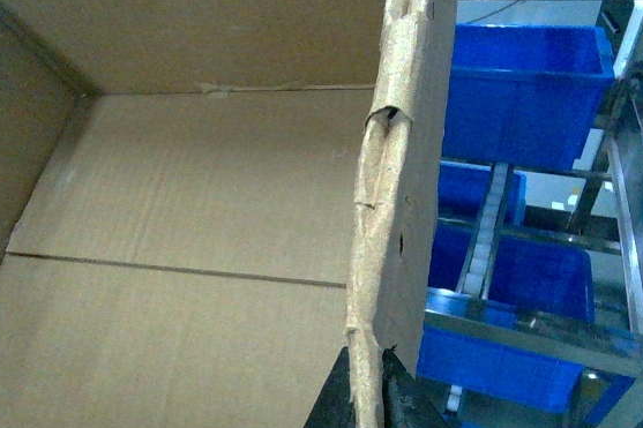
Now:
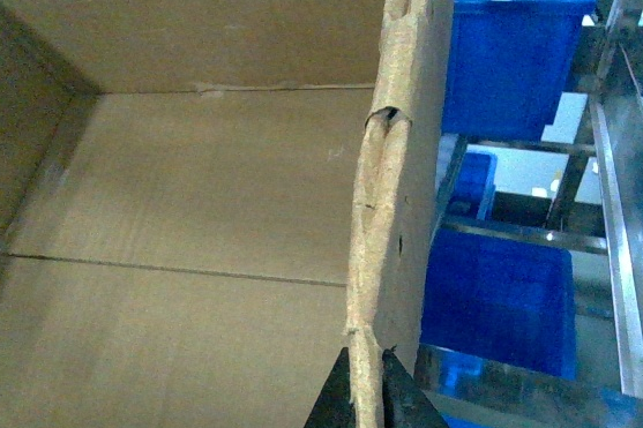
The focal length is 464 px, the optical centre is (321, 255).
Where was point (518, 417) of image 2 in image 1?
[569, 345]
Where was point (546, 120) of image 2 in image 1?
[574, 156]
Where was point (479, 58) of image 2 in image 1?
[529, 110]
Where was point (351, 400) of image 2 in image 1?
on the gripper
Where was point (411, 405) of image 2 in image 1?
on the gripper
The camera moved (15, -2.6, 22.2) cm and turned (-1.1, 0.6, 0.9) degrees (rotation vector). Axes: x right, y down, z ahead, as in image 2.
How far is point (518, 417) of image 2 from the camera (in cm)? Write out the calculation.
Same point in image 1: (569, 345)
Lens distortion: small
Corrected for the turn = (569, 345) rotated by (1.1, -0.6, -0.9) degrees = (563, 331)
Disparity in y = 331 − 417 = -86 px
Pixels from centre = 331 − 255 = 76 px
Depth = (focal length × move down − pixels from centre × move ahead) ÷ disparity = (464 × (-2.6) − 76 × 22.2) ÷ (-86) = (-1206.4 − 1687.2) ÷ (-86) = -2893.6 ÷ (-86) = 33.6 cm
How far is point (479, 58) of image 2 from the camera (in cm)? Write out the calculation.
Same point in image 1: (529, 110)
Lens distortion: small
Corrected for the turn = (529, 110) rotated by (1.1, -0.6, -0.9) degrees = (522, 98)
Disparity in x = 522 − 479 = 43 px
Pixels from centre = 522 − 321 = 201 px
Depth = (focal length × move right − pixels from centre × move ahead) ÷ disparity = (464 × 15 − 201 × 22.2) ÷ 43 = (6960 − 4462.2) ÷ 43 = 2497.8 ÷ 43 = 58.1 cm
